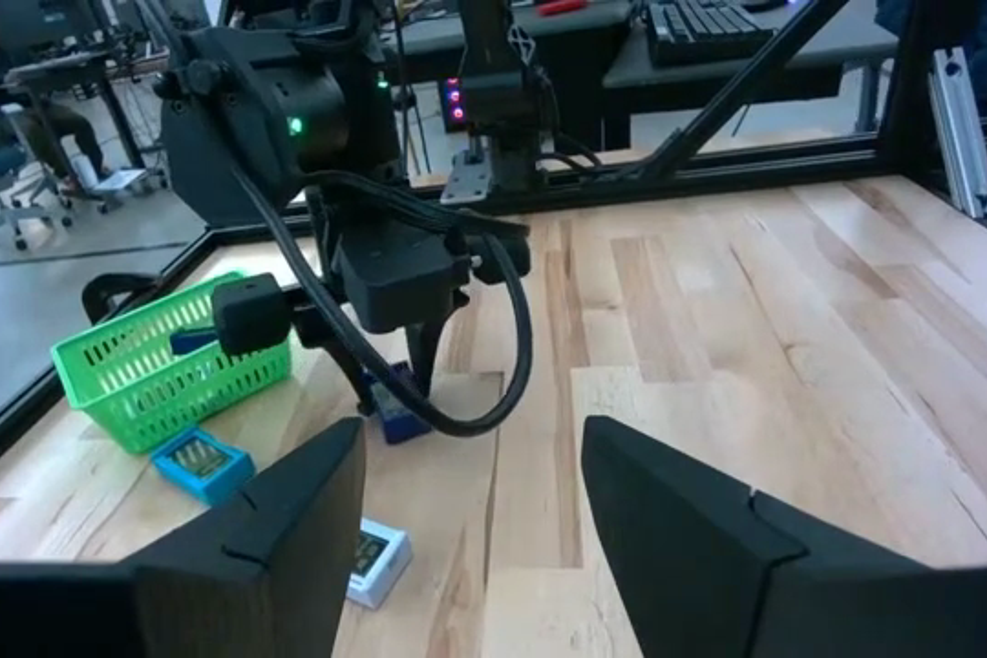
1. The gripper should point straight at the white cube-like block at <384, 545>. How far must it move in each in-plane direction? I need it in millimeters.
left 29; down 132
2. Please report the left/right offset of the green basket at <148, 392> from the gripper. I need it in millimeters.
left 187
3. Give the depth of the white cube-like block at <384, 545> relative to the camera. I need it in millimeters. Number only.
277
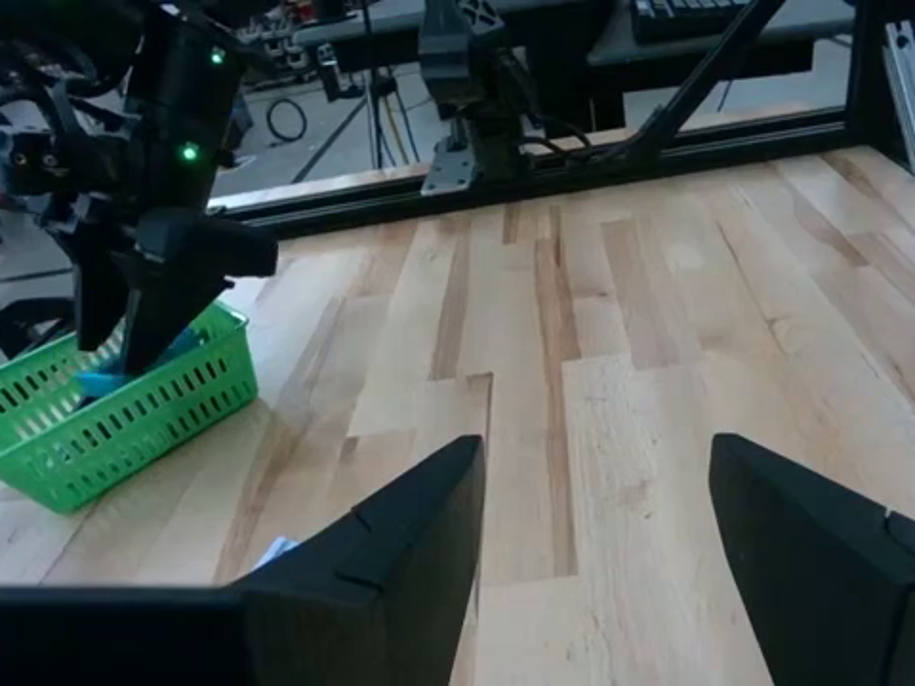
4. Please report the left/right offset of the green basket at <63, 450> from the gripper. I need it in millimeters.
left 270
5. Give the depth of the green basket relative to the camera. I need it in millimeters. Number only.
328
